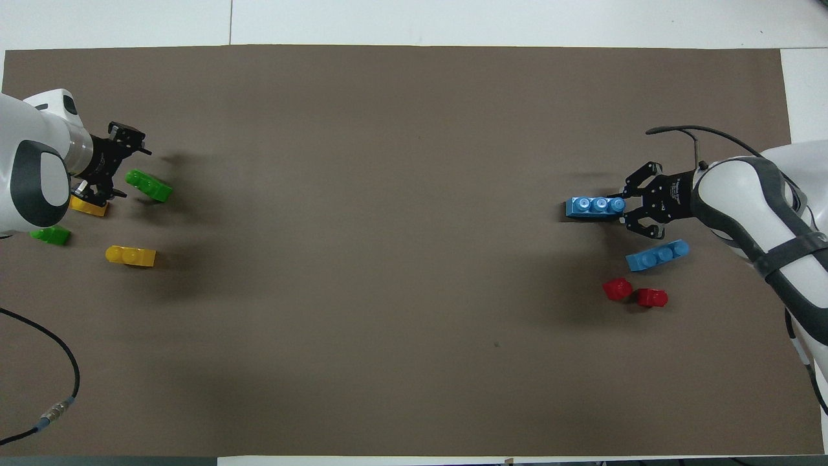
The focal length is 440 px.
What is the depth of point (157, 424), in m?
0.811
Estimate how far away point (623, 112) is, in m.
0.885
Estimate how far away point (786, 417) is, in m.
0.818
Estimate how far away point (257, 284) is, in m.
0.848
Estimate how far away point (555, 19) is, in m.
0.914
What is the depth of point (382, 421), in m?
0.819
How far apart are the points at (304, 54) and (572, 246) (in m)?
0.653
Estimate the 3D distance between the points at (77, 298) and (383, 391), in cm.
61.1
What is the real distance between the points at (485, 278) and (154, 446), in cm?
68.2
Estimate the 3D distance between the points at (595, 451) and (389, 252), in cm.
52.8
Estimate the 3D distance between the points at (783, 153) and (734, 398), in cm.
48.4
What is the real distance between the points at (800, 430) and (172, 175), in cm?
128.1
